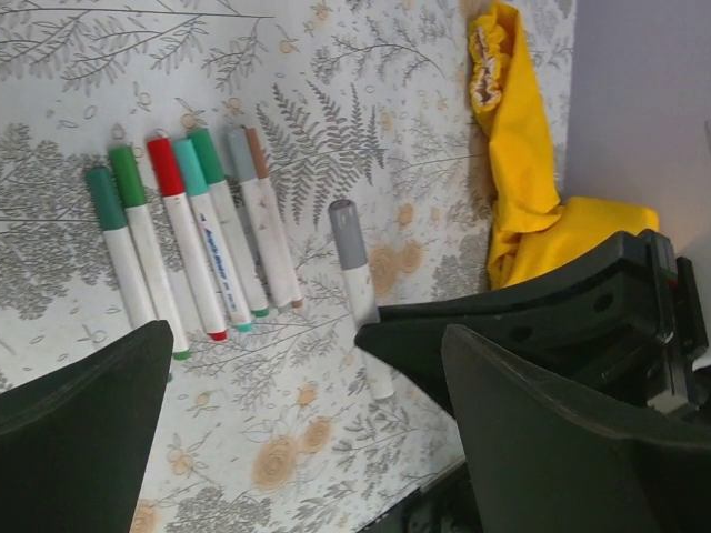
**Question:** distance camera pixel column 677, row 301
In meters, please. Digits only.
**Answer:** 0.176

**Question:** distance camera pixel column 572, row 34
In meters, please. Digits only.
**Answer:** 0.625

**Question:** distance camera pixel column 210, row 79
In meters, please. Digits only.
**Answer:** 0.270

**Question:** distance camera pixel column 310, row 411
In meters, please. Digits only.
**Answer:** 0.364

